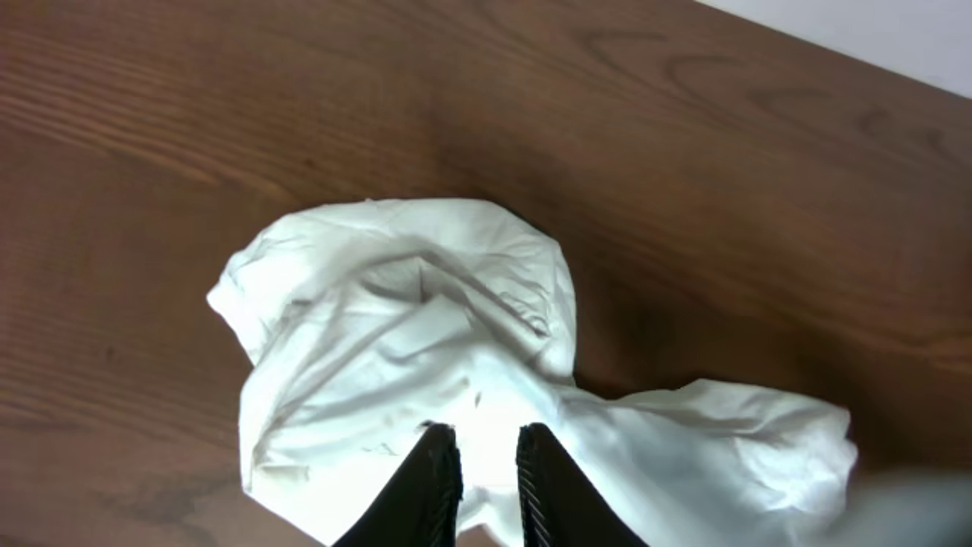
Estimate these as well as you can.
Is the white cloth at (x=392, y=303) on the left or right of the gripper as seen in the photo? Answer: left
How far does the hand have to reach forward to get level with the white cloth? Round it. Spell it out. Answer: seventeen centimetres
